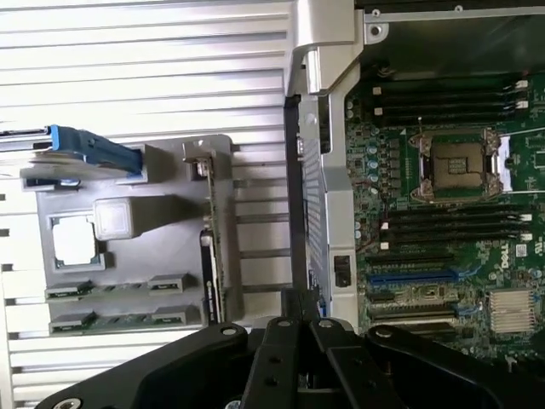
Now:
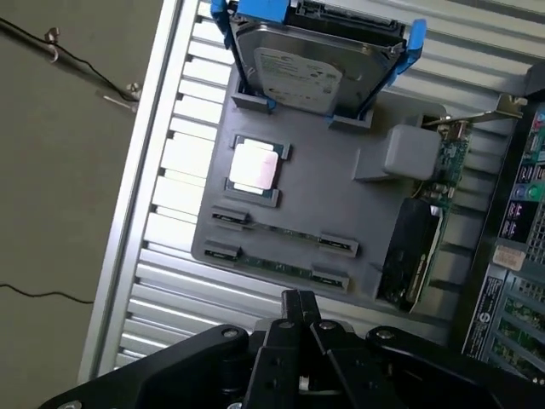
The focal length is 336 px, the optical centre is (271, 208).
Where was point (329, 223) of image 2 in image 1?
[159, 267]
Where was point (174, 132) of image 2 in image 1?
[8, 230]
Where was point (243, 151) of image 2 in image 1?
[61, 230]
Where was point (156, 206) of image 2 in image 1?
[13, 299]
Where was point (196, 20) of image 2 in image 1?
out of view
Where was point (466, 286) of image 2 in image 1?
[294, 282]
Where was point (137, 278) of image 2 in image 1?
[14, 368]
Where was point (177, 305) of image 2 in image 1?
[57, 380]
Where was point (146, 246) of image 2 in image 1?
[17, 337]
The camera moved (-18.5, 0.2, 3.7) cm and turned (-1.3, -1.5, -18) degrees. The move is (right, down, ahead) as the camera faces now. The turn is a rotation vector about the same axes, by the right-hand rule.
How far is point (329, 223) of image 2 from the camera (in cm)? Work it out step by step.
Same point in image 1: (159, 267)
Lens distortion: small
Corrected for the turn = (159, 267) rotated by (1.3, 1.5, 18) degrees = (157, 223)
Shift in x = 157 - 329 = -172 px
Pixels from centre = 157 - 271 = -114 px
Depth = (focal length * move right - pixels from centre * move ahead) / shift = (336 * (-18.5) - (-114) * 3.7) / (-172) = (-6216 - (-421.8)) / (-172) = -5794.2 / (-172) = 33.7 cm
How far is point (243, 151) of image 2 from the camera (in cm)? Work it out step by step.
Same point in image 1: (61, 230)
Lens distortion: small
Corrected for the turn = (61, 230) rotated by (1.3, 1.5, 18) degrees = (77, 159)
Shift in x = 77 - 243 = -166 px
Pixels from centre = 77 - 271 = -194 px
Depth = (focal length * move right - pixels from centre * move ahead) / shift = (336 * (-18.5) - (-194) * 3.7) / (-166) = (-6216 - (-717.8)) / (-166) = -5498.2 / (-166) = 33.1 cm
